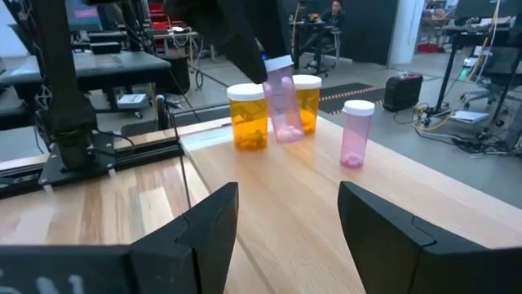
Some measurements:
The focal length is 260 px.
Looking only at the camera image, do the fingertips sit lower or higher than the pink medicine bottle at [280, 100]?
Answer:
lower
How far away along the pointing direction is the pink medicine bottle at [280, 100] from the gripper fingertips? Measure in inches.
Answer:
3.9 inches
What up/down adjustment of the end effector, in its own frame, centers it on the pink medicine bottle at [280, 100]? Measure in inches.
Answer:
up by 0.8 inches
